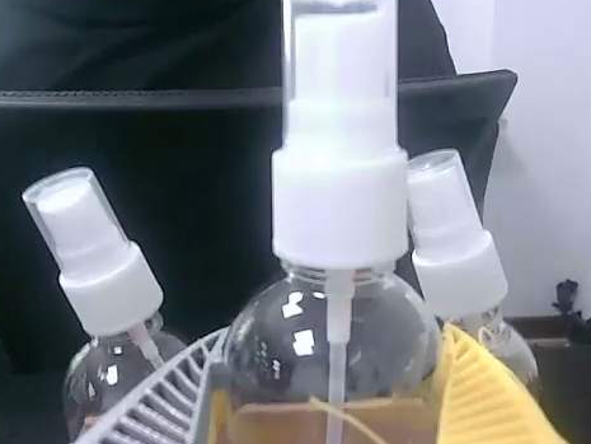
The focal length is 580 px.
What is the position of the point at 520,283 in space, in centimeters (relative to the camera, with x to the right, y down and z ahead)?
(62.8, 17.0, 159.1)

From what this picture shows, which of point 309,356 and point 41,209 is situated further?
point 41,209

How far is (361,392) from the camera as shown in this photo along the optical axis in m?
0.101

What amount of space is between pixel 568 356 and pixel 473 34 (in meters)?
1.252

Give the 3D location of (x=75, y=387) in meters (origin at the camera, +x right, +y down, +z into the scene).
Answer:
(-0.064, 0.049, 0.171)

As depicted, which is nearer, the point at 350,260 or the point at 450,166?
the point at 350,260

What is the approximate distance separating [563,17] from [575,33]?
0.152 ft

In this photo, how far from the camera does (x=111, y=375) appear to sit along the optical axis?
0.169 m

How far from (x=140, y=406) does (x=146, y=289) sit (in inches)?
2.91

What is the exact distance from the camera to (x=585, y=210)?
1452 mm

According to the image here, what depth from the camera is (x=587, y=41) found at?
132.2 centimetres

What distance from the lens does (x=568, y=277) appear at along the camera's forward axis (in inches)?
60.19

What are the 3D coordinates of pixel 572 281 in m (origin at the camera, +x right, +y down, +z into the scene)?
(0.743, 0.160, 1.526)

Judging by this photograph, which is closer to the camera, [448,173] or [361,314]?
[361,314]

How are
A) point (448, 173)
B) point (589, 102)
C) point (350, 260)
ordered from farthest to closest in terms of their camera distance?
point (589, 102) → point (448, 173) → point (350, 260)

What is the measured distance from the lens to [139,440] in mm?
90

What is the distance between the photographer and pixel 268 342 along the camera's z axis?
0.344 feet

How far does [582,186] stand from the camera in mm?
1435

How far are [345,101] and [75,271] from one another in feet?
0.325

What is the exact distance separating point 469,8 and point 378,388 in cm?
147.5

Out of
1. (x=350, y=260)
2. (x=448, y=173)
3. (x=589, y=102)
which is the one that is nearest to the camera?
(x=350, y=260)

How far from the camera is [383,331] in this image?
0.103 meters
